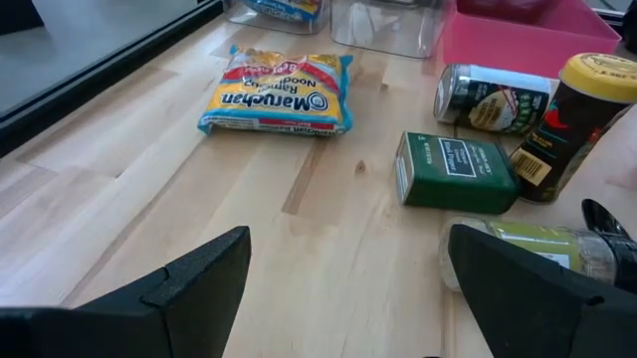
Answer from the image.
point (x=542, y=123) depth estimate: 23 cm
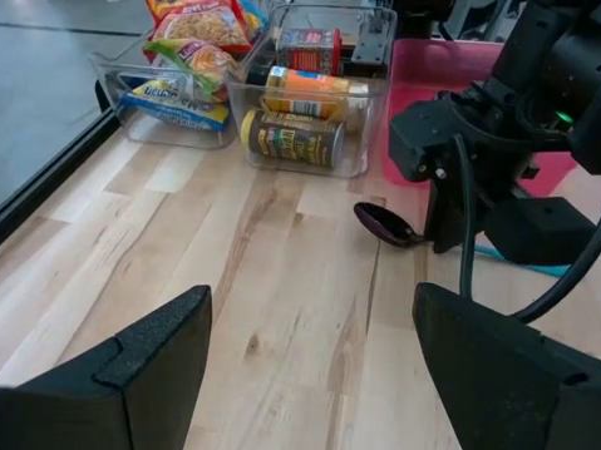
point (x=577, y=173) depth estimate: 47 cm
